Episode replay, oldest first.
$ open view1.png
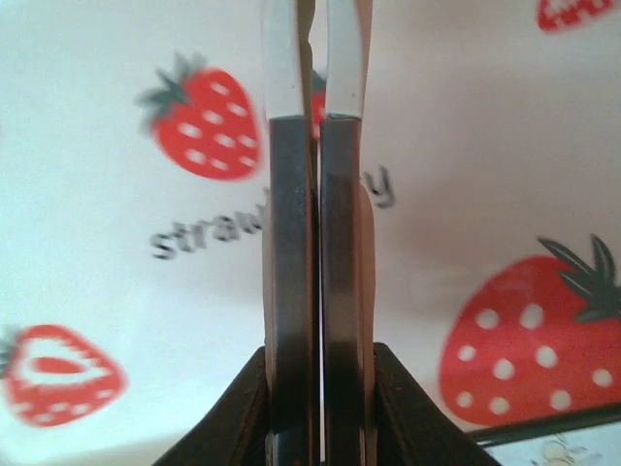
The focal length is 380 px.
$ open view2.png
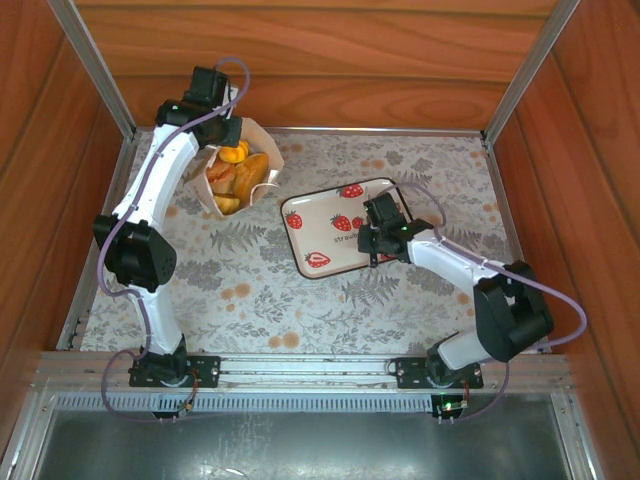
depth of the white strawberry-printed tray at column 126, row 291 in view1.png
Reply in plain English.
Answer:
The white strawberry-printed tray at column 126, row 291 in view1.png is at a depth of 17.0 centimetres.
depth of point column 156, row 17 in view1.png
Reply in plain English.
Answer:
From the lens, point column 156, row 17 in view1.png is about 17.5 centimetres away.
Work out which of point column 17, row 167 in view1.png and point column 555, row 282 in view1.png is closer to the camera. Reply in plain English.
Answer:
Of point column 17, row 167 in view1.png and point column 555, row 282 in view1.png, the shallower in depth is point column 555, row 282 in view1.png.
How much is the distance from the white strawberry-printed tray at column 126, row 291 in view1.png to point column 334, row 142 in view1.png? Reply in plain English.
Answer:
Between the white strawberry-printed tray at column 126, row 291 in view1.png and point column 334, row 142 in view1.png, the distance is 13.7 centimetres.
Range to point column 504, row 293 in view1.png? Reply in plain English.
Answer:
The photo places point column 504, row 293 in view1.png at a depth of 14.8 centimetres.
